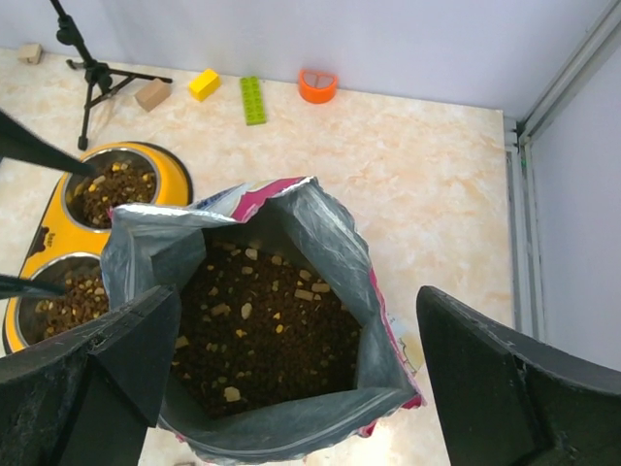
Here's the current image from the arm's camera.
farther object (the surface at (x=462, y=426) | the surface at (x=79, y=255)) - The surface at (x=79, y=255).
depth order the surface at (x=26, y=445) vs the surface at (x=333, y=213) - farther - The surface at (x=333, y=213).
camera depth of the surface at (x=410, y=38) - 62.3 cm.
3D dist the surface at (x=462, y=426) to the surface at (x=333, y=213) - 19.4 cm.
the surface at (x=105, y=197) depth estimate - 60.2 cm.
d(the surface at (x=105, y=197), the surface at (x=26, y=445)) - 59.7 cm.
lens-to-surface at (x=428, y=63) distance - 65.9 cm.
